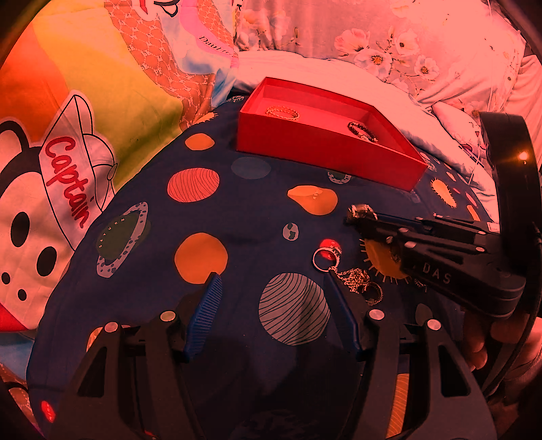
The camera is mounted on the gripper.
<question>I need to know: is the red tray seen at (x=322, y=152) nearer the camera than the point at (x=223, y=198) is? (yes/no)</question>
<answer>no</answer>
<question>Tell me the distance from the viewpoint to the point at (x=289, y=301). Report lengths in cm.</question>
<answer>12.5 centimetres</answer>
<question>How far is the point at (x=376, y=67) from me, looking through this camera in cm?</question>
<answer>83.9 centimetres</answer>
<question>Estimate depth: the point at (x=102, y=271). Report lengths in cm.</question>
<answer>10.5 centimetres</answer>
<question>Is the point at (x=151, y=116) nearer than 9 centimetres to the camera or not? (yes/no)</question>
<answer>no</answer>
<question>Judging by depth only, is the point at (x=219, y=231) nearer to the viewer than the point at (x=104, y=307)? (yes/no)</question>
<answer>no</answer>
